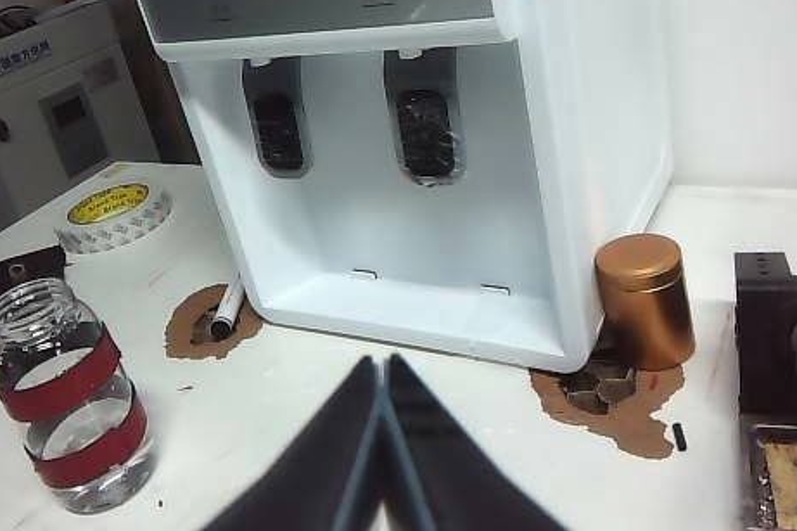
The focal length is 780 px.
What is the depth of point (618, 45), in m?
0.479
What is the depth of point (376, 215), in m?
0.542
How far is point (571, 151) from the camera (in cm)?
42.1
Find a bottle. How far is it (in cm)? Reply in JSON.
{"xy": [66, 388], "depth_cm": 41.1}
